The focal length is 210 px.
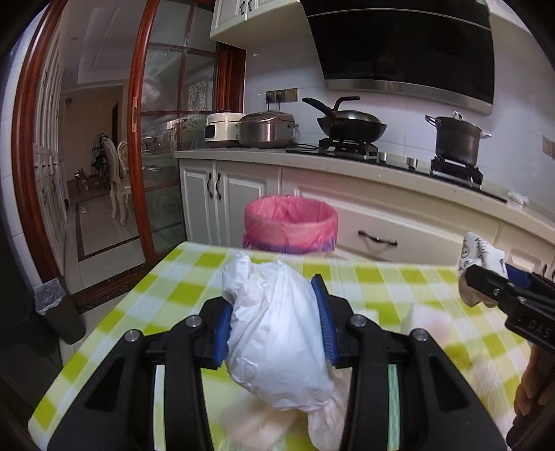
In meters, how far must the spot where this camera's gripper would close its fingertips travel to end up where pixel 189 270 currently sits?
0.329

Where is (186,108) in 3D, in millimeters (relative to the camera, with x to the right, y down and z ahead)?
(-628, -837, 1230)

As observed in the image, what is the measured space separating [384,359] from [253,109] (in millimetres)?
1629

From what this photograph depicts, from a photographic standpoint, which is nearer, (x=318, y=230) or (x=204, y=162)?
(x=318, y=230)

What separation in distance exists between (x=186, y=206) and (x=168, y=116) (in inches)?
24.85

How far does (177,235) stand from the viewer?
1478mm

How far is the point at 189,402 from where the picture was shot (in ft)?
0.129

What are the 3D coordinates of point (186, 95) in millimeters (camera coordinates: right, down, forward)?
(-625, -925, 1183)

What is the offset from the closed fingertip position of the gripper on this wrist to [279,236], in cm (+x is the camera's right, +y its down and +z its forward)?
(0.5, -1.7, 34.8)

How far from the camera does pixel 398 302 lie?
0.324 meters

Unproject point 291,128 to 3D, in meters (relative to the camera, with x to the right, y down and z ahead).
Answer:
(0.082, -0.549, 1.093)

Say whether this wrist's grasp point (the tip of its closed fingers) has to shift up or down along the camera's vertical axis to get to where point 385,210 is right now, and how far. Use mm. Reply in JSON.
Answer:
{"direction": "up", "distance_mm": 87}

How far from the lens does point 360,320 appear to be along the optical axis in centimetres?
7.5

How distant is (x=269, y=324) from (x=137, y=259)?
1.792 meters

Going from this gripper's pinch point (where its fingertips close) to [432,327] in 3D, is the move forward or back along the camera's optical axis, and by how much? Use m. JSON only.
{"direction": "forward", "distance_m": 0.078}

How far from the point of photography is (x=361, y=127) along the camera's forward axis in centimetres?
69.1

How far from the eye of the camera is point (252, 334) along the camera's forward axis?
75mm

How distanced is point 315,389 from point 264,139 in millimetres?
1085

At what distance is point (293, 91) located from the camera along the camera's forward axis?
3.794 feet

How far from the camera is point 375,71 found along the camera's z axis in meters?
0.727

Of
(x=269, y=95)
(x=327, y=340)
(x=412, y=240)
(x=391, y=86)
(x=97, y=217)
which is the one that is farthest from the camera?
(x=97, y=217)

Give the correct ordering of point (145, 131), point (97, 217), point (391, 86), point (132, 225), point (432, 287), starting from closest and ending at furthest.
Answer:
1. point (432, 287)
2. point (391, 86)
3. point (145, 131)
4. point (132, 225)
5. point (97, 217)

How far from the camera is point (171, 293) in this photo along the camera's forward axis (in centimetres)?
33.4

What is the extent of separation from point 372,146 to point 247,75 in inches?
45.63

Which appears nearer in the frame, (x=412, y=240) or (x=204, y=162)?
(x=412, y=240)

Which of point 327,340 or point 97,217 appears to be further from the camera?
point 97,217

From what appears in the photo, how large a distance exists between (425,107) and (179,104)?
1.487 meters
